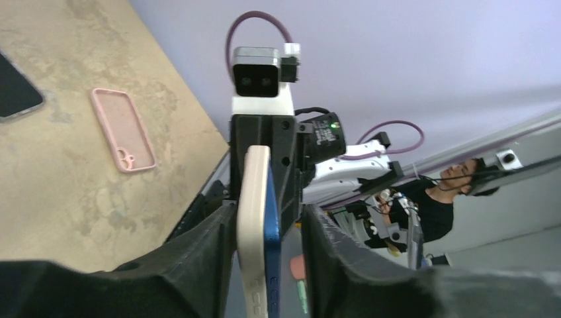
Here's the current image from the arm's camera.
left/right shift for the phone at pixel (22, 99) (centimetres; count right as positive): -33.2
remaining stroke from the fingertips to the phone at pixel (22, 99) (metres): 0.223
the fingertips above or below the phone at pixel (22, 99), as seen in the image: below
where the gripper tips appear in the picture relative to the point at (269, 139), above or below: below
